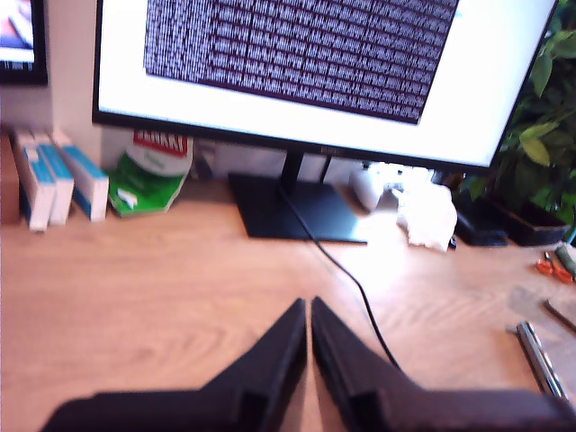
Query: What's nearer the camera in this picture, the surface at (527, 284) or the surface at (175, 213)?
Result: The surface at (175, 213)
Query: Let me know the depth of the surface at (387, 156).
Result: Approx. 561 mm
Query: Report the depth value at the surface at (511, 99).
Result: Approx. 587 mm
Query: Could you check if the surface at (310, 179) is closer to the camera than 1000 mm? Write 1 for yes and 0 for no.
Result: 1
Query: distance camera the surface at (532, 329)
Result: Approx. 476 mm
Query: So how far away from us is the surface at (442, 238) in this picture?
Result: Approx. 633 mm
